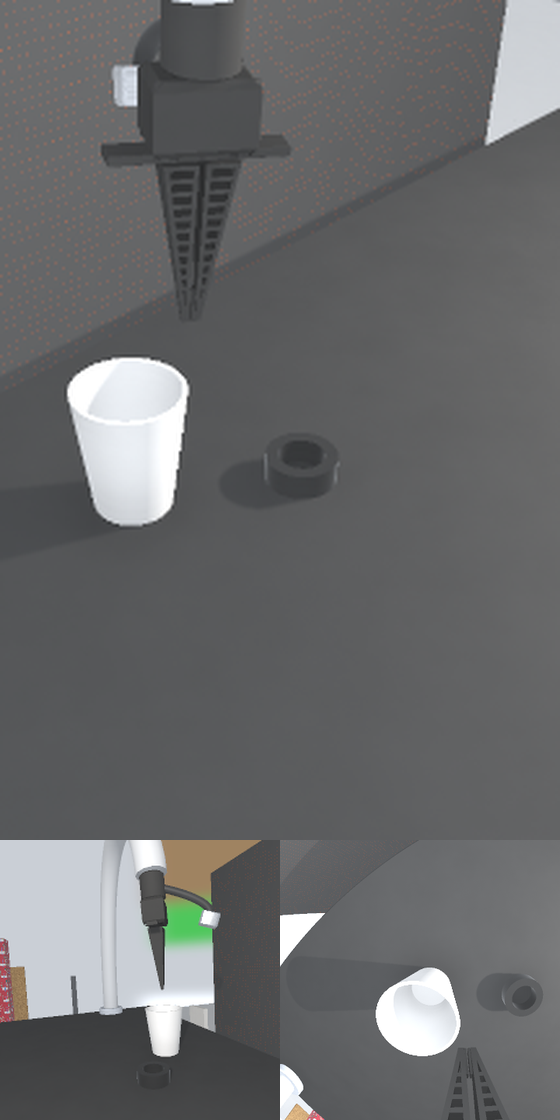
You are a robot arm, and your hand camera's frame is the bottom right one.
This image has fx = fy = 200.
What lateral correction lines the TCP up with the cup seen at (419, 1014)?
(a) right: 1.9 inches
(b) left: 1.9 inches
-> (b) left: 1.9 inches
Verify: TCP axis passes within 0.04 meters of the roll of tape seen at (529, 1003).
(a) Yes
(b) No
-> (b) No
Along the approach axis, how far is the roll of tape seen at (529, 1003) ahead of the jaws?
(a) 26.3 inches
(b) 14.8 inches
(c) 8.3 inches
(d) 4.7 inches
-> (d) 4.7 inches
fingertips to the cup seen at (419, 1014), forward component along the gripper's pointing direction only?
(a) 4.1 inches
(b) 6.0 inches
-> (a) 4.1 inches
